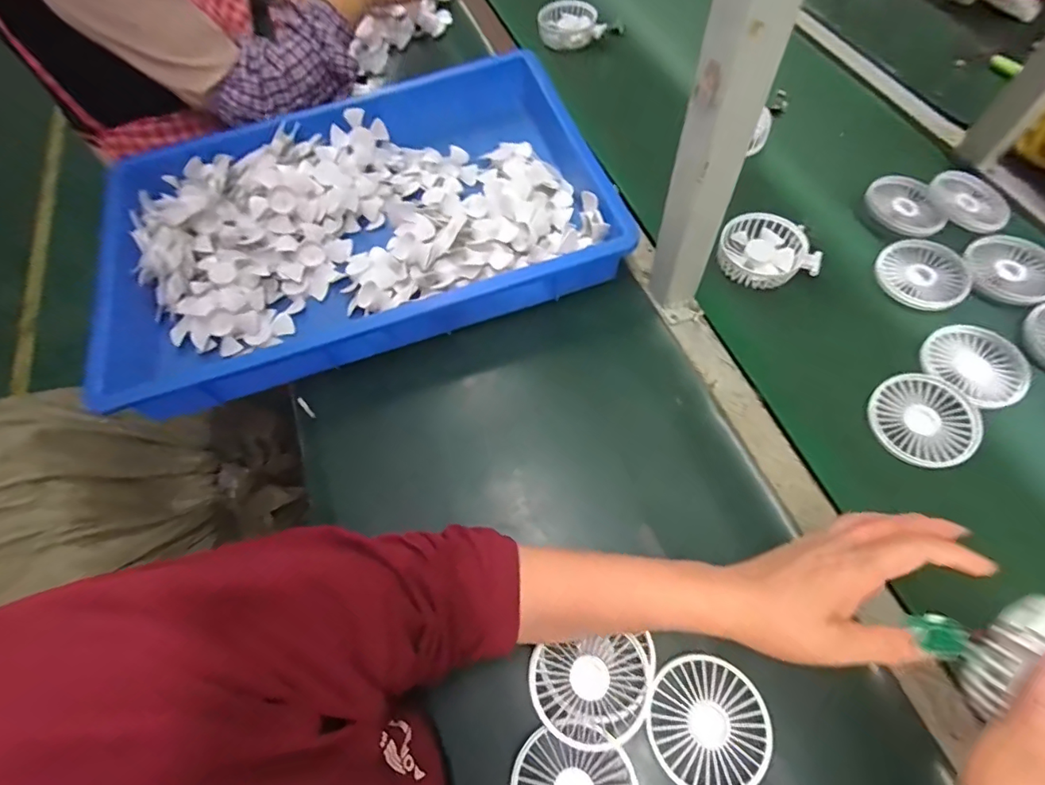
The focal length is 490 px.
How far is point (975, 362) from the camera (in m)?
0.47
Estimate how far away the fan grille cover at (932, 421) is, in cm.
45.9
